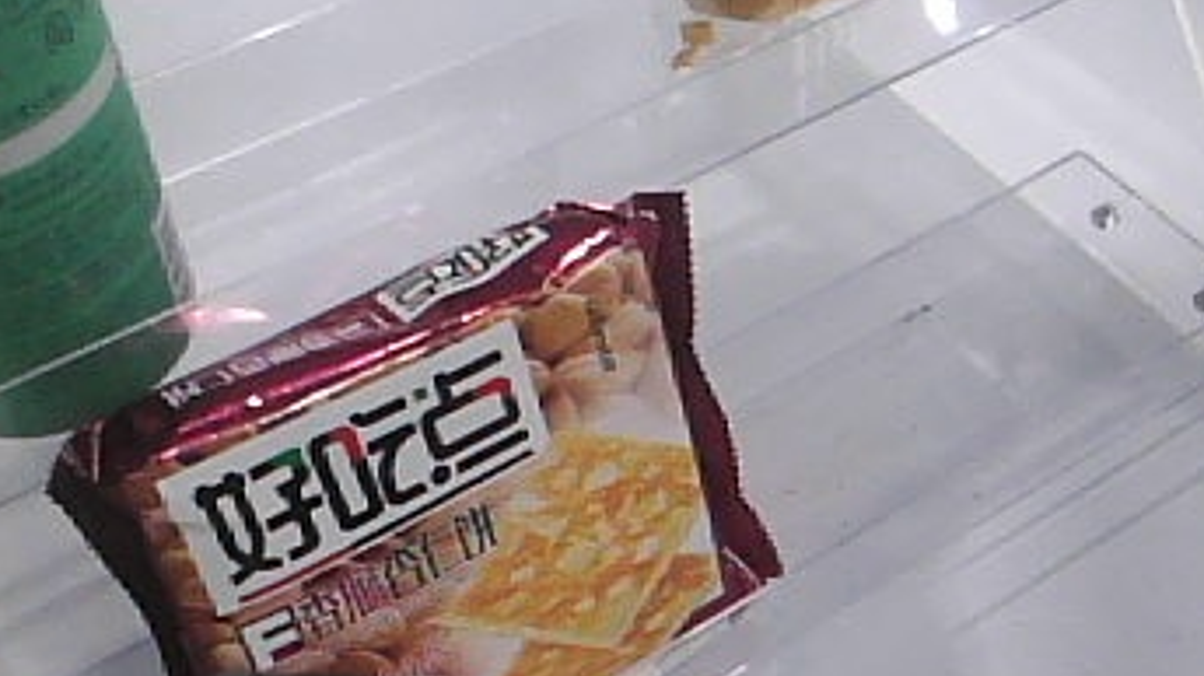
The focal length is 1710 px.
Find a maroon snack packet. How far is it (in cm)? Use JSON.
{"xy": [456, 492], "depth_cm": 37.4}
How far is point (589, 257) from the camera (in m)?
0.376
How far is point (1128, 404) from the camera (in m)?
0.515
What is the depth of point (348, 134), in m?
0.589
